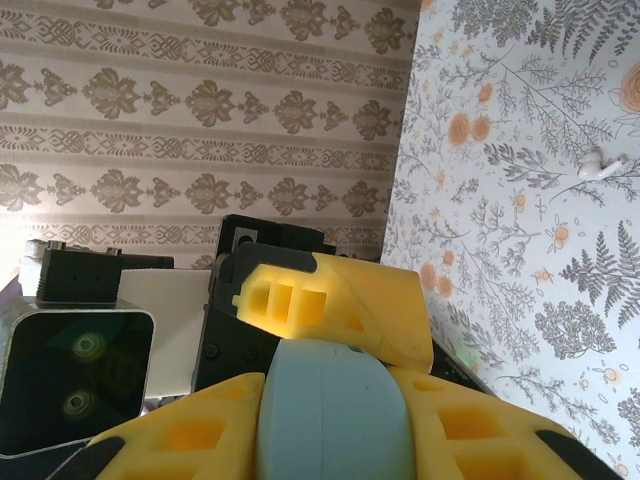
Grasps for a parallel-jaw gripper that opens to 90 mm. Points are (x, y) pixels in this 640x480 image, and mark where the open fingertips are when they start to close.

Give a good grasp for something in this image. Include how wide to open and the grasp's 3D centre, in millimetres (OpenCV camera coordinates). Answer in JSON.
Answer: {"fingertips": [[594, 137], [605, 195]], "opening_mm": 50, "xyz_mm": [225, -60, 314]}

